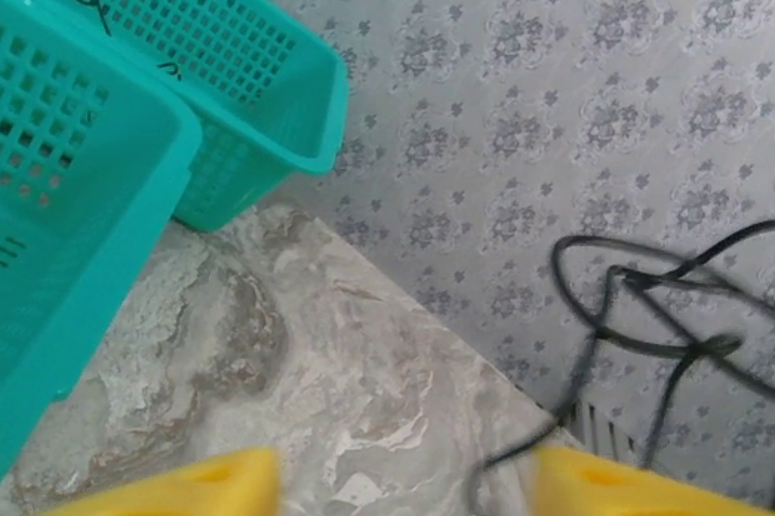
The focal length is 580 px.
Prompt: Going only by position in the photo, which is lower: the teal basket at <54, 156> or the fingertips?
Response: The fingertips.

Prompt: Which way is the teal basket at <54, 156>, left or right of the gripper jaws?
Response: Left.

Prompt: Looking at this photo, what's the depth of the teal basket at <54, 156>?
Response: ~310 mm.

